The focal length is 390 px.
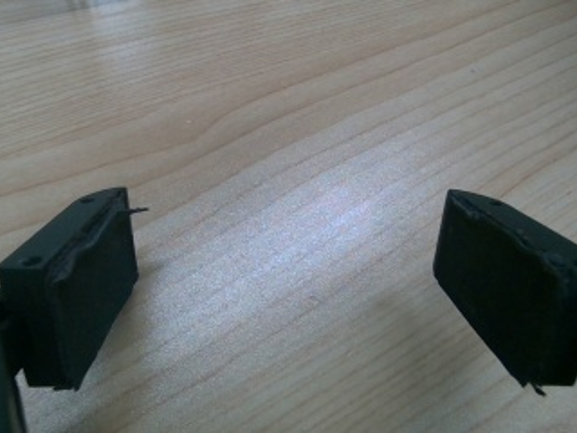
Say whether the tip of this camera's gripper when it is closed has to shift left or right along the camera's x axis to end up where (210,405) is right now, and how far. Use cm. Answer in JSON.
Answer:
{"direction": "left", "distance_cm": 2.1}

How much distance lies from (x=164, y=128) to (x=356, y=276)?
0.078 meters

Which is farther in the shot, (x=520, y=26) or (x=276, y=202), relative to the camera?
(x=520, y=26)

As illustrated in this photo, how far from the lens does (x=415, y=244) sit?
0.408 ft

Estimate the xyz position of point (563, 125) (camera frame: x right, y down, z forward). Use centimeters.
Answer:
(10.9, -3.6, 16.3)

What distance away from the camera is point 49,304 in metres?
0.060

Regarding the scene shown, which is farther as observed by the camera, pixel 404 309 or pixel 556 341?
pixel 404 309

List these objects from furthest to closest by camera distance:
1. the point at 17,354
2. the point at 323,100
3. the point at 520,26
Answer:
the point at 520,26
the point at 323,100
the point at 17,354

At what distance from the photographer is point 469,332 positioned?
114mm

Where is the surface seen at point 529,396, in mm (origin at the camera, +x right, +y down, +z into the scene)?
(64, 48, 108)

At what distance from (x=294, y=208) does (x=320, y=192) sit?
0.011 metres

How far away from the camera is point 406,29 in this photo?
0.577ft

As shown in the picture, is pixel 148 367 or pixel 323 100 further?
pixel 323 100

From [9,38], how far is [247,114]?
9.3 centimetres

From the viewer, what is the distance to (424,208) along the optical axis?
0.432 ft

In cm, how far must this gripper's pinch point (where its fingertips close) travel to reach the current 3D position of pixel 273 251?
0.8

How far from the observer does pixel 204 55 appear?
5.81 inches

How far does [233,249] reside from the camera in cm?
11.2

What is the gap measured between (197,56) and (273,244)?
0.268 feet

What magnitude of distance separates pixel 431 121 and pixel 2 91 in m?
0.153

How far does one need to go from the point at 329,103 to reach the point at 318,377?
0.095 meters

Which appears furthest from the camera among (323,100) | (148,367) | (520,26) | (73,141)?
(520,26)

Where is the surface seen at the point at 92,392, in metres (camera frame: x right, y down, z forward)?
(-0.046, 0.042, 0.089)

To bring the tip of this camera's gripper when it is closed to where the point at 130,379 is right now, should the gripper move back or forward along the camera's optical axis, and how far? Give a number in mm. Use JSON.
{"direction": "back", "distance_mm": 21}

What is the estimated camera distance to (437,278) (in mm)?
115

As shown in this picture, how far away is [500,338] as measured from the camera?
0.266 feet

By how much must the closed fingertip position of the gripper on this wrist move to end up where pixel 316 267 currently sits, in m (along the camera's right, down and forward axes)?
(0.006, 0.008, 0.002)
